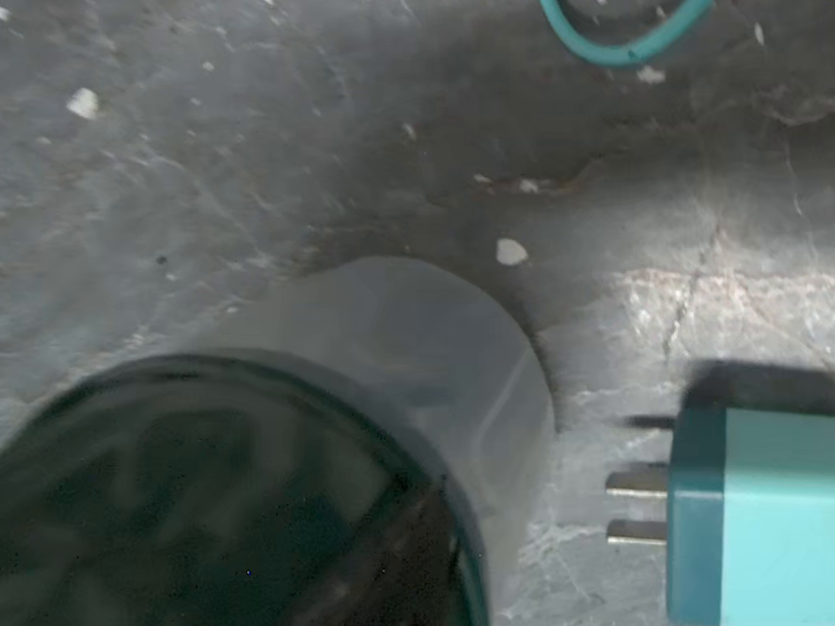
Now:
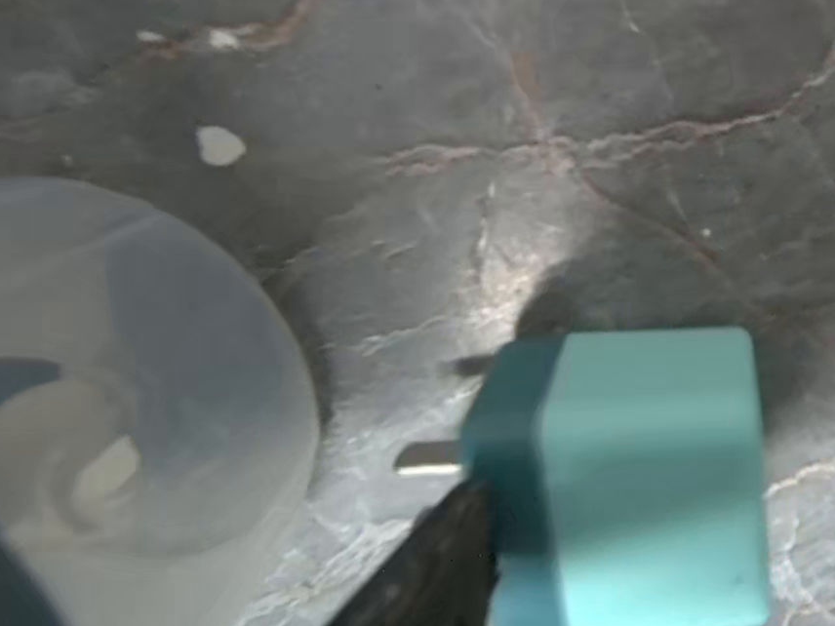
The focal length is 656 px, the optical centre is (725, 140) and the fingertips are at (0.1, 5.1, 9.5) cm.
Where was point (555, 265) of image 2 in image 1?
[720, 359]
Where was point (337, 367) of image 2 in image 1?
[556, 409]
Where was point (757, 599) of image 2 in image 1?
out of view
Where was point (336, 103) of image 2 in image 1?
[593, 235]
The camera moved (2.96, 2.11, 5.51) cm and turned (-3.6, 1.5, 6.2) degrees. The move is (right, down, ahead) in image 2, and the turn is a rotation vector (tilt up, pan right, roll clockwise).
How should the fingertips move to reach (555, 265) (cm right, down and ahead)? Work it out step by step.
In image 1: (720, 359)
Lens distortion: small
With the camera's turn undone = (720, 359) rotated by (3.6, -1.5, -6.2) degrees = (724, 314)
Shift in x = 724 − 555 = 169 px
Pixels from centre = 724 − 725 = -1 px
Depth = (focal length × move right − pixels from centre × move ahead) ÷ shift = (656 × 2.96 − (-1) × 5.51) ÷ 169 = (1941.76 − (-5.51)) ÷ 169 = 1947.27 ÷ 169 = 11.5 cm
Right of the camera ≈ -3.0 cm
Down from the camera ≈ 2.0 cm
From the fingertips = (right, down, depth) − fingertips = (-3.0, 2.0, 11.5) − (0.1, 5.1, 9.5) = (-3.1, -3.1, 2.0) cm
Is that point where the fingertips would close? no
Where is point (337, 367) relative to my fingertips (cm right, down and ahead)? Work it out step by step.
In image 1: (556, 409)
Lens distortion: small
With the camera's turn undone = (556, 409) rotated by (3.6, -1.5, -6.2) degrees = (569, 381)
Shift in x = 569 − 337 = 232 px
Pixels from centre = 569 − 725 = -156 px
Depth = (focal length × move right − pixels from centre × move ahead) ÷ shift = (656 × 2.96 − (-156) × 5.51) ÷ 232 = (1941.76 − (-859.56)) ÷ 232 = 2801.32 ÷ 232 = 12.1 cm
Right of the camera ≈ -7.2 cm
Down from the camera ≈ 3.9 cm
From the fingertips = (right, down, depth) − fingertips = (-7.2, 3.9, 12.1) − (0.1, 5.1, 9.5) = (-7.3, -1.2, 2.6) cm
Is that point where the fingertips would close? no
